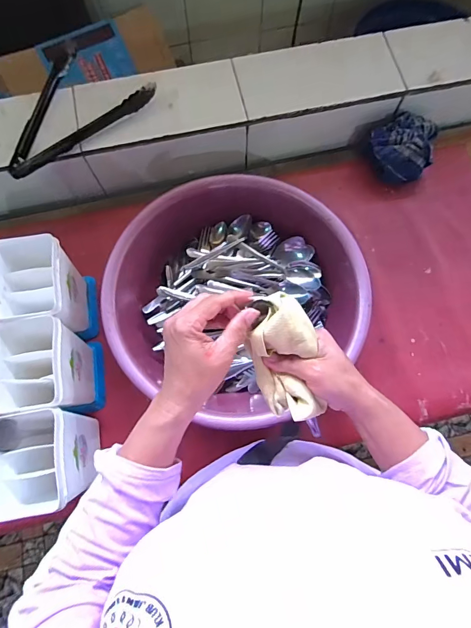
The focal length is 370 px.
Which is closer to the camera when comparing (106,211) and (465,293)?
(465,293)

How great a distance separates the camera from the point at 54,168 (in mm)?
671

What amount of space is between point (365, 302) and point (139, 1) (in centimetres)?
146.7

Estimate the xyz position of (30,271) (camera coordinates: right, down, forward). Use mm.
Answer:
(-313, -65, 557)

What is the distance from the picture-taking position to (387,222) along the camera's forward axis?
716 millimetres

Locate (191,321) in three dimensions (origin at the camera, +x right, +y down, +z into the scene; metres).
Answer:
(-0.038, 0.007, 0.311)

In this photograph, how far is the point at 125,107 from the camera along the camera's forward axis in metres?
0.64

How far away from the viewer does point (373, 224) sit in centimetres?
71.2

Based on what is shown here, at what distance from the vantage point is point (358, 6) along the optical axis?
1.51 m

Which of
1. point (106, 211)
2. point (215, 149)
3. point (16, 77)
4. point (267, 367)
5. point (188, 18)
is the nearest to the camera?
point (267, 367)

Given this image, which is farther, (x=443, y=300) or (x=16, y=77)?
(x=16, y=77)

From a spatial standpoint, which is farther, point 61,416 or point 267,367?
point 61,416

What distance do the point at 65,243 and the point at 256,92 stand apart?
0.47 m

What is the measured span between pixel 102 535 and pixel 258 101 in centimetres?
69.8

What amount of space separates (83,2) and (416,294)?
148.3 cm

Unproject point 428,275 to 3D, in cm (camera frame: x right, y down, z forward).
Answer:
(36.1, -7.3, 68.3)

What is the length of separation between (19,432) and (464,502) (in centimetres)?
53.6

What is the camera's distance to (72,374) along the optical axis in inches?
20.94

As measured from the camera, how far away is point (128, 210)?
809 millimetres

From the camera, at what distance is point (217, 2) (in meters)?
1.40

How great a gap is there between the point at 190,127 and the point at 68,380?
0.48 m

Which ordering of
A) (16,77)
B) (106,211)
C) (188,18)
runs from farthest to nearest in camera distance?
(188,18) → (16,77) → (106,211)

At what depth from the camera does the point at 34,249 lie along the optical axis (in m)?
0.54
